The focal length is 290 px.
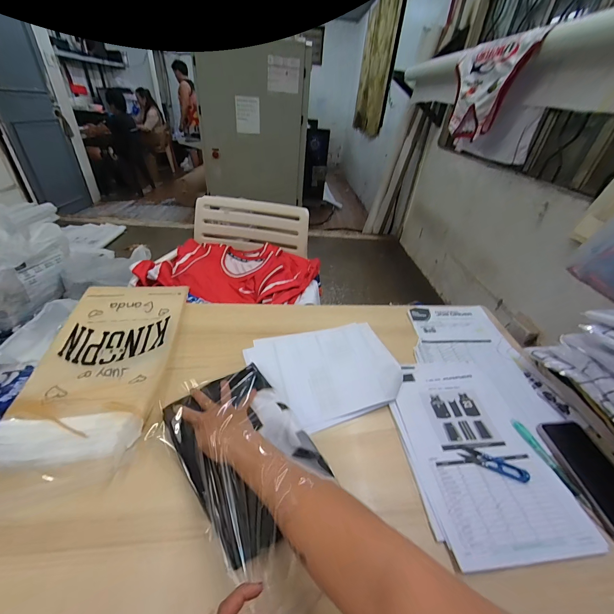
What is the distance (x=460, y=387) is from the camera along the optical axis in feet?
1.855

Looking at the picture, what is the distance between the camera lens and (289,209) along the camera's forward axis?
102.9 centimetres

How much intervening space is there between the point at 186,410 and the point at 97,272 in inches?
60.29

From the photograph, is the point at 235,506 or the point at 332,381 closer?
the point at 235,506

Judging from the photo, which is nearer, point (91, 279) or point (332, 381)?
point (332, 381)

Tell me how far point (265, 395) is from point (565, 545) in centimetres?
46.8

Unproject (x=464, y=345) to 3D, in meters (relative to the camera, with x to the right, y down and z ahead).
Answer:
(0.366, 0.090, 0.666)

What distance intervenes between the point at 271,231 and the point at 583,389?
94.4 centimetres

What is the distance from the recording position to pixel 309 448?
426 millimetres

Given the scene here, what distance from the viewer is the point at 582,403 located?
54.6 centimetres

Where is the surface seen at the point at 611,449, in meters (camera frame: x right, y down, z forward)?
(0.525, 0.246, 0.495)

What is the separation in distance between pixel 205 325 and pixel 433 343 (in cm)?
53.0

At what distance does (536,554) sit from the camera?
1.246ft

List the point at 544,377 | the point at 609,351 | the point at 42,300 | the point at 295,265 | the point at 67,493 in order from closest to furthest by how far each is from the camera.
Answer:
the point at 67,493
the point at 609,351
the point at 544,377
the point at 295,265
the point at 42,300

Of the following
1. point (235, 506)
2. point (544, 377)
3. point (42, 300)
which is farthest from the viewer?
point (42, 300)

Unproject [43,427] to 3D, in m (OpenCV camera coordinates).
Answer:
(-0.408, 0.187, 0.444)

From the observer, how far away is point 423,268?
256.1 cm

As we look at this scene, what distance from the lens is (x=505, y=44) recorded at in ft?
3.535

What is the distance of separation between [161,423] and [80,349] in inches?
9.71

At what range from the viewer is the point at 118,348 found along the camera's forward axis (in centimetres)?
56.6

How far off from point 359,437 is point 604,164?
5.053ft

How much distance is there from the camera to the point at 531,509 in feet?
1.371

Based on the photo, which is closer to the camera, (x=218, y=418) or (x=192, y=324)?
(x=218, y=418)
